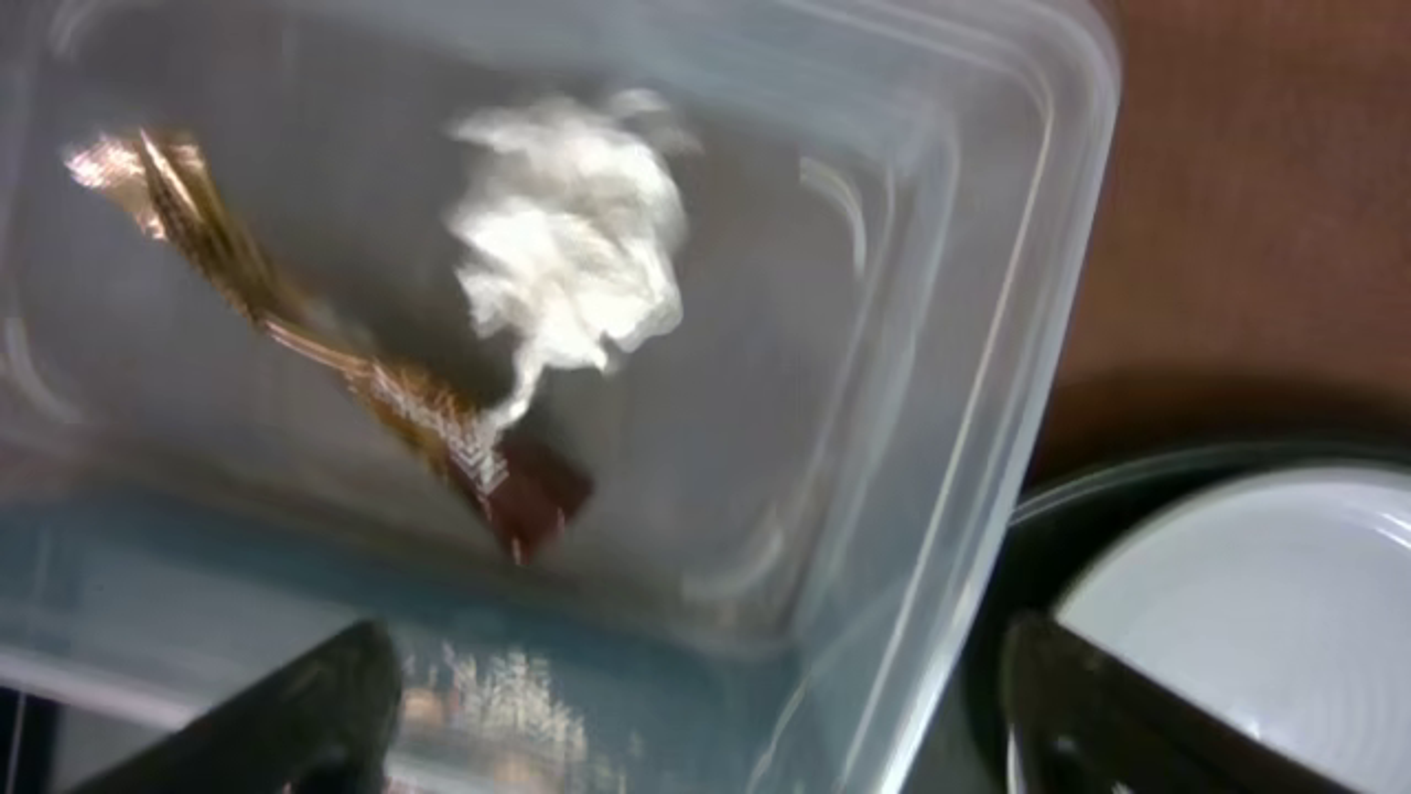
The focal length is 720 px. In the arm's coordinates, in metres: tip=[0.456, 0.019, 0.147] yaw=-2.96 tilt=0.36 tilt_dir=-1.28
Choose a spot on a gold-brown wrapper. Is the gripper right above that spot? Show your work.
Gold-brown wrapper: at (144, 168)
Spot straight below the gripper: (722, 453)
Gap right in the image ≈ -0.176 m
Gap up in the image ≈ 0.089 m
Image right, in the arm's axes = (cos(yaw), sin(yaw)) = (cos(-2.96), sin(-2.96)) = (-0.984, -0.181)
Image up, in the arm's axes = (-sin(yaw), cos(yaw)) = (0.181, -0.984)
Move = gap right × image right + gap up × image up = -0.176 × (-0.984, -0.181) + 0.089 × (0.181, -0.984) = (0.189, -0.056) m
Target = tip + move = (0.456, 0.019) + (0.189, -0.056) = (0.645, -0.037) m
Length of the move = √(0.189² + (-0.056)²) = 0.197 m
Lined up (within 0.02 m)? 0.197 ≥ 0.02, so no
